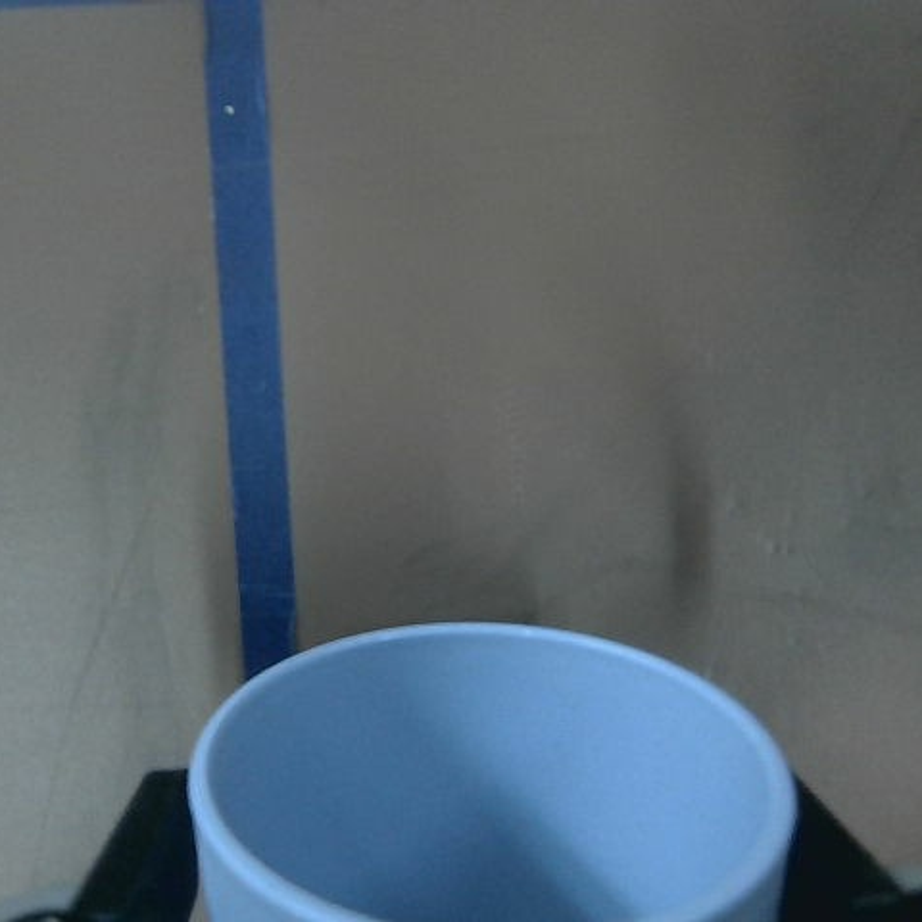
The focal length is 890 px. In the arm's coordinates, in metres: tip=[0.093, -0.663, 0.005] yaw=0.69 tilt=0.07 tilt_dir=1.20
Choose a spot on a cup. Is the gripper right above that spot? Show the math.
Cup: pixel (429, 773)
Going straight down, the gripper lands at: (458, 785)
Gap right in the picture: about -0.007 m
Gap up in the picture: about 0.009 m
Picture right, in the arm's axes = (cos(yaw), sin(yaw)) = (cos(0.69), sin(0.69)) = (0.771, 0.637)
Picture up, in the arm's axes = (-sin(yaw), cos(yaw)) = (-0.637, 0.771)
Move = gap right * picture right + gap up * picture up = -0.007 * (0.771, 0.637) + 0.009 * (-0.637, 0.771) = (-0.011, 0.002) m
Goal = tip + move = (0.093, -0.663) + (-0.011, 0.002) = (0.082, -0.661) m
Length of the move = sqrt((-0.011)^2 + 0.002^2) = 0.011 m
Lined up (within 0.02 m)? 0.011 < 0.02, so yes
